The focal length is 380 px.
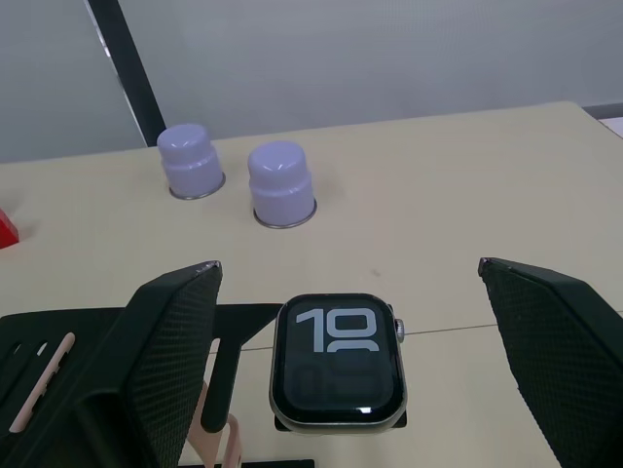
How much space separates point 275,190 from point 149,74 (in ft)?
1.526

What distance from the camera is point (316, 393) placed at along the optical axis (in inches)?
3.72

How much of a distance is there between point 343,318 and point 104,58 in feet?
2.519

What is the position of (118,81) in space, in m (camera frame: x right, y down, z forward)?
(-0.360, -0.287, 0.709)

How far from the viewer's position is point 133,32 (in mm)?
666

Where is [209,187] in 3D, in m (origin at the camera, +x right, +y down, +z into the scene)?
(-0.133, -0.062, 0.504)

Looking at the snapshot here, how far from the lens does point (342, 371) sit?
9.8cm

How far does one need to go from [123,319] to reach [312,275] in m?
0.314

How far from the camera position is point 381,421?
9.0 centimetres

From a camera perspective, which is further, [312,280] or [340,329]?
[312,280]

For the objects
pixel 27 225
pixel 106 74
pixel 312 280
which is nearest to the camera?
pixel 312 280

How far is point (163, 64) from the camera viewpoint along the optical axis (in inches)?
27.57

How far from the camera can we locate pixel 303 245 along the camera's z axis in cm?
41.3

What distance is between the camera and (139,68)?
689mm

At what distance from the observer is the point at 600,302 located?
69mm

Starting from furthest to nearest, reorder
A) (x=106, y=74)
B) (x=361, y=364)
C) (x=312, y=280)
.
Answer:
(x=106, y=74), (x=312, y=280), (x=361, y=364)

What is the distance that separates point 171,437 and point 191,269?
36 millimetres

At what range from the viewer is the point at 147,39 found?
2.208 ft

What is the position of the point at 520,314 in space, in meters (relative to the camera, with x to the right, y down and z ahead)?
(0.047, 0.018, 0.085)

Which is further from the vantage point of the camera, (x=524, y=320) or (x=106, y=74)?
(x=106, y=74)

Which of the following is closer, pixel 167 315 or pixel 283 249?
pixel 167 315

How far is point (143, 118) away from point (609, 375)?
0.821 m

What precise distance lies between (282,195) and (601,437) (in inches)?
14.84
